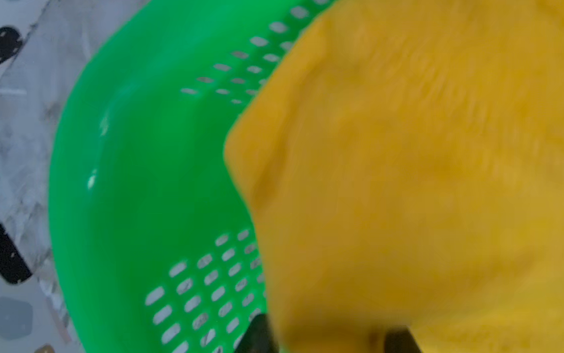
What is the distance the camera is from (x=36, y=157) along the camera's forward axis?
29.3 centimetres

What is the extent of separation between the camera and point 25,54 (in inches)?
10.79

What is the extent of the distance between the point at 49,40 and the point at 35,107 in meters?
0.050

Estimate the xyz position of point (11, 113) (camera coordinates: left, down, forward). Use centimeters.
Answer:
(20.8, -4.9, 29.6)

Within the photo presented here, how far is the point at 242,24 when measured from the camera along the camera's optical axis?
0.098 m

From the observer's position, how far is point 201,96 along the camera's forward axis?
122 millimetres

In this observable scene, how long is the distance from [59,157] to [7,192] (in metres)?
0.251

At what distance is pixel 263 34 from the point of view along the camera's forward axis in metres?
0.101

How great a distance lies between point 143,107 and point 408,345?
0.101 metres

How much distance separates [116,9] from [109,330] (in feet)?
0.615

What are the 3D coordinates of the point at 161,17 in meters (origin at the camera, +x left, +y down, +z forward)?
(0.033, -0.042, 0.096)

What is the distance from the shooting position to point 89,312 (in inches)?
4.94

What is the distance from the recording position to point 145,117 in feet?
0.390

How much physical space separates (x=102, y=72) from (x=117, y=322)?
76 millimetres

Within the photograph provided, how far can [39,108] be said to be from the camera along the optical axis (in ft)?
0.918

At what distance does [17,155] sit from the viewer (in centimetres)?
30.3

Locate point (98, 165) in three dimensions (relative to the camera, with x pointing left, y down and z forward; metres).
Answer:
(0.058, -0.004, 0.119)
